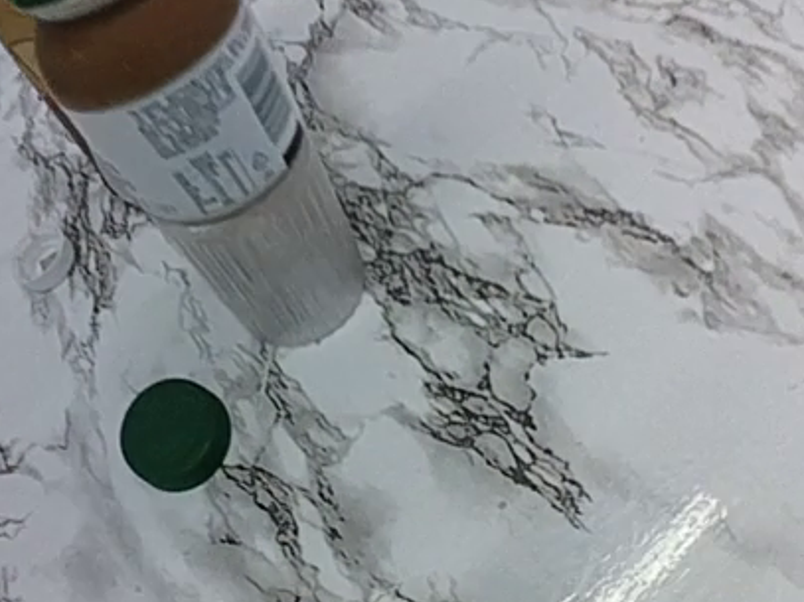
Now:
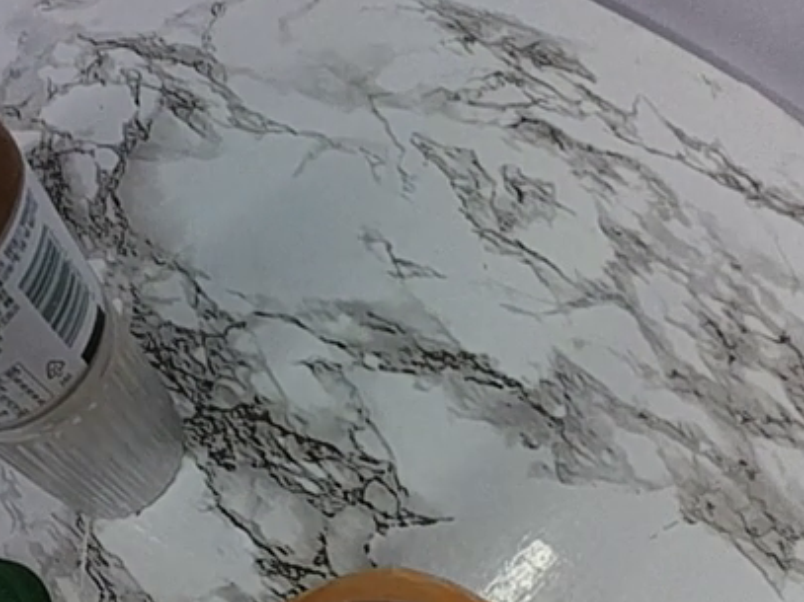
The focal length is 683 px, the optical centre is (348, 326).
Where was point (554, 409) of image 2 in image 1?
[703, 263]
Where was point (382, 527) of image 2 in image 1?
[541, 358]
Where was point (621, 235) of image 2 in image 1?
[768, 118]
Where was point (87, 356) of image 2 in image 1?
[288, 158]
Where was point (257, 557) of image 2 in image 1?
[426, 381]
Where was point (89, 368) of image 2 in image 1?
[289, 170]
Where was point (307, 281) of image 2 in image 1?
[479, 148]
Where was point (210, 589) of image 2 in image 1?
[380, 408]
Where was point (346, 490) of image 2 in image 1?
[510, 324]
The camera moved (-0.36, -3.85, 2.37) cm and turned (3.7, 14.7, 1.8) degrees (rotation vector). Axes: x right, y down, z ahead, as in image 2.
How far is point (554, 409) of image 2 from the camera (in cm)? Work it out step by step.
Same point in image 1: (703, 263)
Lens distortion: too large to triangulate
Depth by eye ≈ 22.2 cm
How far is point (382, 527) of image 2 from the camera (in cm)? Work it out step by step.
Same point in image 1: (541, 358)
Lens distortion: small
With the camera's turn undone = (541, 358) rotated by (-3.7, -14.7, -1.8) degrees = (363, 397)
Disparity in y = 397 - 527 = -130 px
Pixels from centre = 397 - 326 = 71 px
Depth = (focal length · move down - pixels from centre · move ahead) / disparity = (683 · (-3.85) - 71 · 2.37) / (-130) = (-2629.55 - 168.27) / (-130) = -2797.82 / (-130) = 21.5 cm
